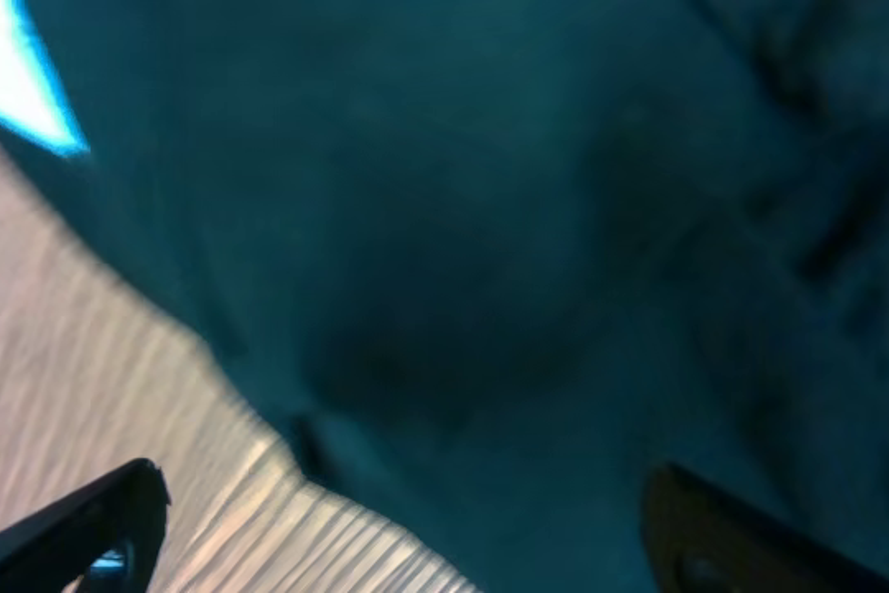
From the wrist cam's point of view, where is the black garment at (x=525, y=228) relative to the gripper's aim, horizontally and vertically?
3.3 centimetres right, 2.8 centimetres up.
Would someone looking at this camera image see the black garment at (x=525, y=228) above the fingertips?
Yes.
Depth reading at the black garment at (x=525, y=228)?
14.4 centimetres.
